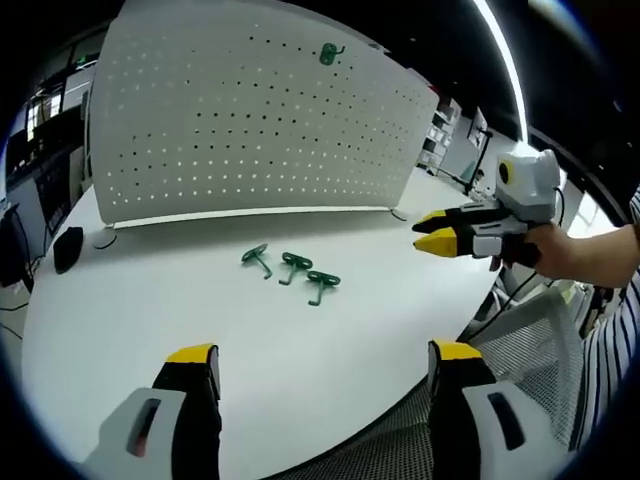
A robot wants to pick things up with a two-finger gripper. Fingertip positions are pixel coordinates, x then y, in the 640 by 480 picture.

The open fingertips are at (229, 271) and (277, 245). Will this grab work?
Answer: Yes

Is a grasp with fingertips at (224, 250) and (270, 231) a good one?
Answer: No

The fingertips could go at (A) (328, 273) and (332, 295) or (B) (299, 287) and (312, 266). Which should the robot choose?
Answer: A

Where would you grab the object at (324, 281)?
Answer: [[314, 293], [324, 271]]

